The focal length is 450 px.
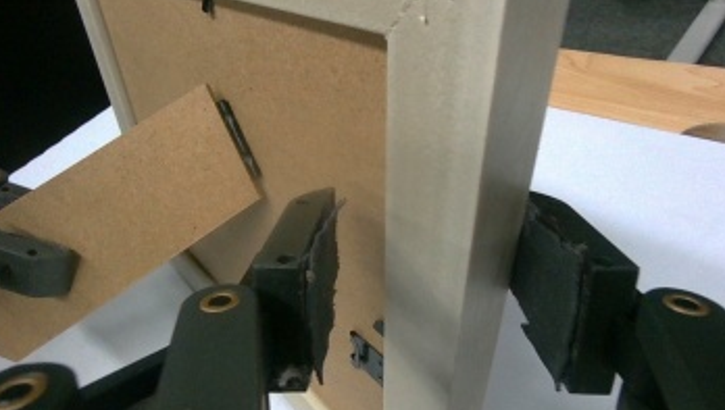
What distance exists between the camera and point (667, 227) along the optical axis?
0.223 metres

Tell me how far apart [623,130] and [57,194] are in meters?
0.307

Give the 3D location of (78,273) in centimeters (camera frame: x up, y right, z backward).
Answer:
(-3.1, -13.0, -21.0)

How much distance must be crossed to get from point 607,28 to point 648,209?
1404mm

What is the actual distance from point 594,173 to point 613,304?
8.60 inches

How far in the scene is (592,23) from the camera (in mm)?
1413

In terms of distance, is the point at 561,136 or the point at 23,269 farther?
the point at 561,136

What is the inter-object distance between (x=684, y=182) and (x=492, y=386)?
15.4 centimetres

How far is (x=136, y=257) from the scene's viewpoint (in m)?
0.203

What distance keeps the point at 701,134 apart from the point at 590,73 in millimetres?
98

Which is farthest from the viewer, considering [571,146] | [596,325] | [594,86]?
[594,86]

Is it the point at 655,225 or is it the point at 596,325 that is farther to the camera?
the point at 655,225

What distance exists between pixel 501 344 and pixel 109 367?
223mm

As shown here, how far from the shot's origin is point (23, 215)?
0.666 ft

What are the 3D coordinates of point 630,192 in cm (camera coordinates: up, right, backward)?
(0.7, 14.8, -24.4)

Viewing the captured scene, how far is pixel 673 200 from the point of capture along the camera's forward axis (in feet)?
0.762

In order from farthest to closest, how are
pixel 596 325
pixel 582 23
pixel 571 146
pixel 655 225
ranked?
pixel 582 23
pixel 571 146
pixel 655 225
pixel 596 325

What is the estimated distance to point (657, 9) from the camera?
135.9 cm

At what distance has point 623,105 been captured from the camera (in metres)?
0.316

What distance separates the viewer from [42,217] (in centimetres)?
20.2

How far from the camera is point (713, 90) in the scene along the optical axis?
301mm

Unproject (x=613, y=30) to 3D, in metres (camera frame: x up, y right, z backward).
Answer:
(0.539, 0.773, -1.358)

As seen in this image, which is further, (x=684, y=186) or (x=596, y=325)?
(x=684, y=186)
